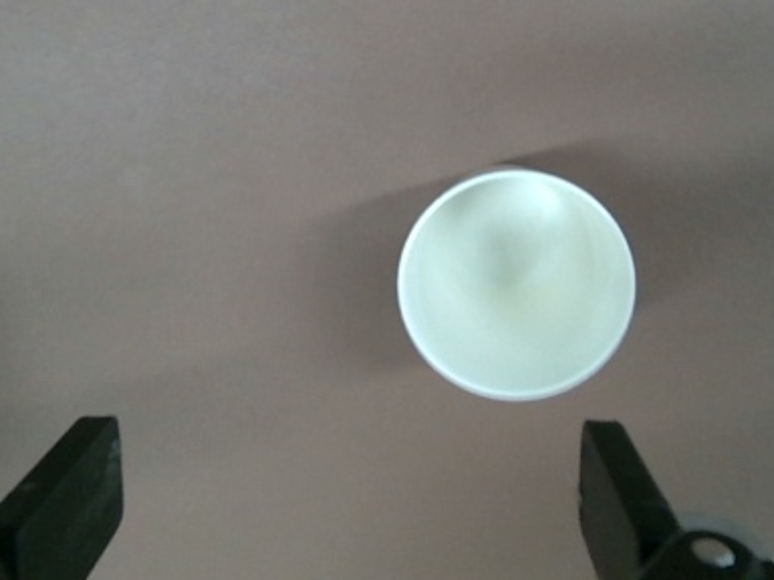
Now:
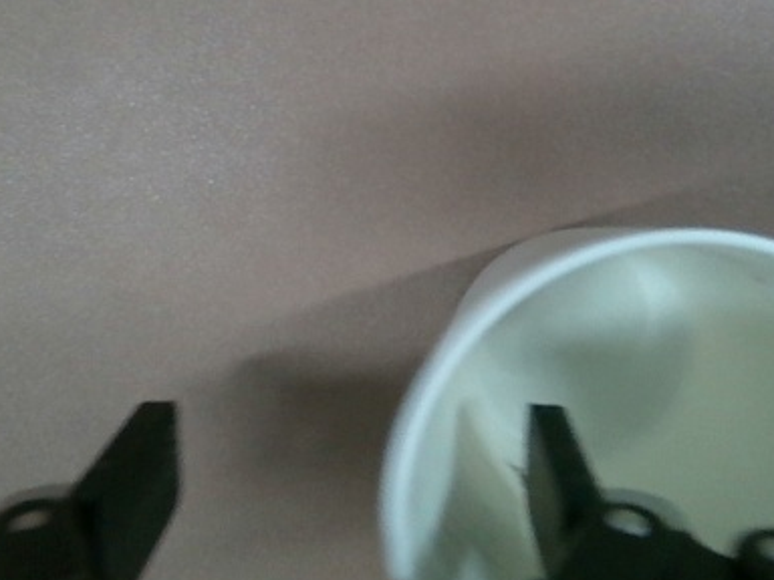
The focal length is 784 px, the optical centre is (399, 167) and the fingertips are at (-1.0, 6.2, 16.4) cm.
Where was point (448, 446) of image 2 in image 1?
[418, 279]
